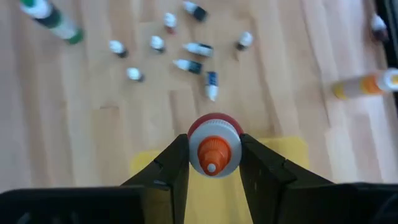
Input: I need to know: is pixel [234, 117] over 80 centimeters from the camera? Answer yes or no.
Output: No.
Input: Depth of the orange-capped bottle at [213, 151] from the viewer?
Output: 9.1 centimeters.
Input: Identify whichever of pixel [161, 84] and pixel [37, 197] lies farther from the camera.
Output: My answer is pixel [161, 84].
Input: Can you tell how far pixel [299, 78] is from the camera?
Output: Estimated at 36.3 centimeters.
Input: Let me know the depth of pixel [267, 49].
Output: The camera is 36.4 centimeters from pixel [267, 49].
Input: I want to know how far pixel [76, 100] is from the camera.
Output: Depth: 34.8 centimeters.
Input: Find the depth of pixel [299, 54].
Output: Pixel [299, 54] sits about 36.6 centimeters away.
